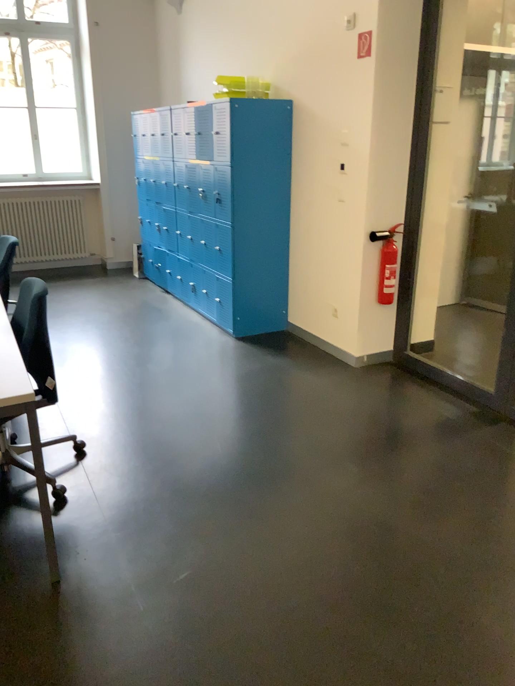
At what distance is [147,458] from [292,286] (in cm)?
216

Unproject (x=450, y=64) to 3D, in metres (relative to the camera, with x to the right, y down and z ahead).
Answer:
(1.24, -1.73, 3.65)

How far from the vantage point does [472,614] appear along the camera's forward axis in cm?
186

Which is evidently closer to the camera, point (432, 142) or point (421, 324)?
point (432, 142)

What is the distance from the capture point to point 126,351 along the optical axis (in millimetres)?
4160

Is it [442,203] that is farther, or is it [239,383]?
[442,203]

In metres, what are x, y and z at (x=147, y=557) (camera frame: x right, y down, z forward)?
(-0.40, 0.82, 2.11)

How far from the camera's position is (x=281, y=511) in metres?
2.37

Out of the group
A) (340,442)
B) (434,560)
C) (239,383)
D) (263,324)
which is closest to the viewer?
(434,560)

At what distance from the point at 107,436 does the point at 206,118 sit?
2615 millimetres

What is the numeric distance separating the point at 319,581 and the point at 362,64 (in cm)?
283

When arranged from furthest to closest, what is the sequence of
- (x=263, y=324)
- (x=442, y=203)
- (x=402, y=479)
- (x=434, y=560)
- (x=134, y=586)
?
(x=263, y=324) > (x=442, y=203) > (x=402, y=479) > (x=434, y=560) > (x=134, y=586)

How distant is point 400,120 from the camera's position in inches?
139

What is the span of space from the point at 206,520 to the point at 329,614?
2.15 ft

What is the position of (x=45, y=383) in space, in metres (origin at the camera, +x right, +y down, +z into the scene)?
(-0.79, 0.18, 2.13)

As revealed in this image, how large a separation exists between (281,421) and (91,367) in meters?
1.47

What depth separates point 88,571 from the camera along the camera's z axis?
204 cm

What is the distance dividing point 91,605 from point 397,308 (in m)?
2.79

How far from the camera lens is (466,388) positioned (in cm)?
342

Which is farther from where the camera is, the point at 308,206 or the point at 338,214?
the point at 308,206

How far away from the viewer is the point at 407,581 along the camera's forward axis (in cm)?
200

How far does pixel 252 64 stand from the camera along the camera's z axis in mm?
4520

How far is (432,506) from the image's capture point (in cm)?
240
